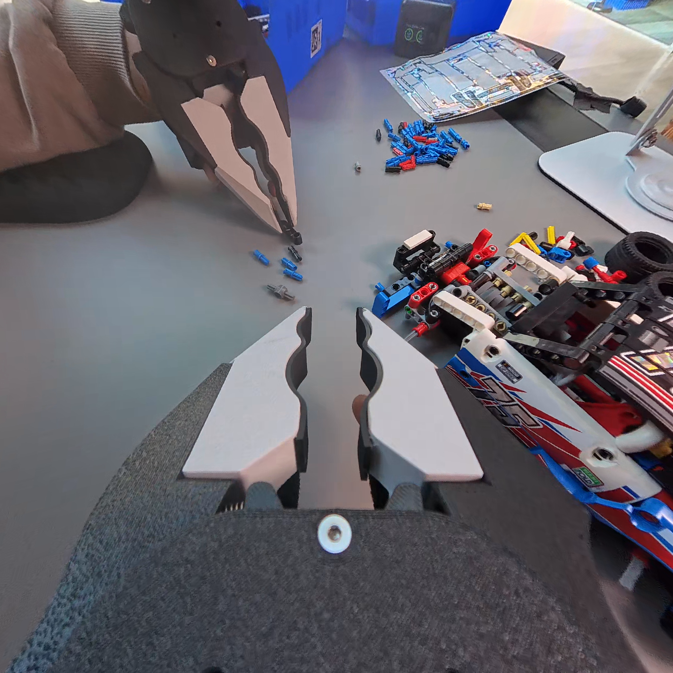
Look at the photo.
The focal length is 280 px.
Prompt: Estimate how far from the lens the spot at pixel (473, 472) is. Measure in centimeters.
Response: 6.3 centimeters

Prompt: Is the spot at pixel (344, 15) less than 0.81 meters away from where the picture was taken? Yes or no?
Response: Yes

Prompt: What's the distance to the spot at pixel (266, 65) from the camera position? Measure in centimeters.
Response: 20.4 centimeters

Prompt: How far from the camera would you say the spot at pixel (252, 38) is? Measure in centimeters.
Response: 19.7 centimeters

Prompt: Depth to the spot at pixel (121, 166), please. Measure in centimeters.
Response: 26.4 centimeters

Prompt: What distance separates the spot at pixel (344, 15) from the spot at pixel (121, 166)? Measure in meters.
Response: 0.447 meters

